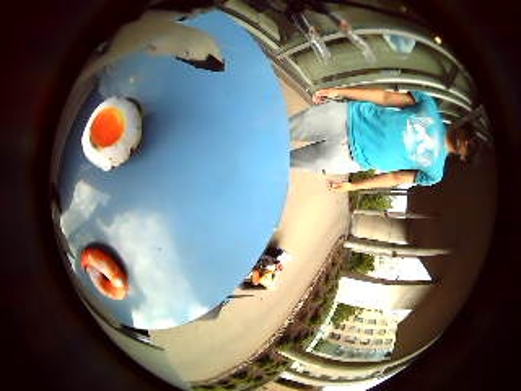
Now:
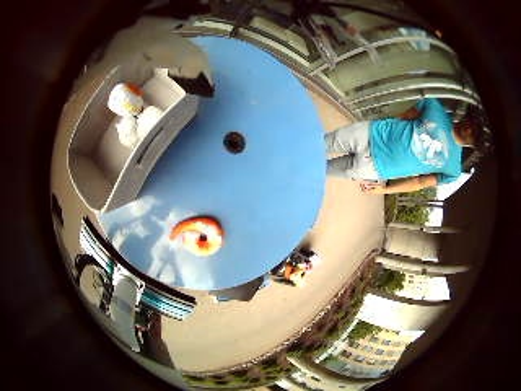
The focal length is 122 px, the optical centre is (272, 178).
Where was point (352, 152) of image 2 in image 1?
[325, 138]
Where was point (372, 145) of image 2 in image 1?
[350, 129]
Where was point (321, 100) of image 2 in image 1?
[287, 86]
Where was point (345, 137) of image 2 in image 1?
[318, 120]
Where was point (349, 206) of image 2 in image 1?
[314, 197]
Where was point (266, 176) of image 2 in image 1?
[178, 172]
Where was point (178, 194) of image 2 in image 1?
out of view
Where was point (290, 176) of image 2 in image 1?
[229, 170]
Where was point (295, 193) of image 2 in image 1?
[240, 196]
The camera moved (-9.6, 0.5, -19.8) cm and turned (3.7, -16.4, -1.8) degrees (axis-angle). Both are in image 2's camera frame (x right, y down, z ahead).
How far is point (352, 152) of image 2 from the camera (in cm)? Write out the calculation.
Same point in image 1: (325, 138)
Lens distortion: too large to triangulate
Depth ≈ 72.4 cm
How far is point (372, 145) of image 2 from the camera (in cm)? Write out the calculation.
Same point in image 1: (350, 129)
Lens distortion: too large to triangulate
Depth ≈ 57.8 cm
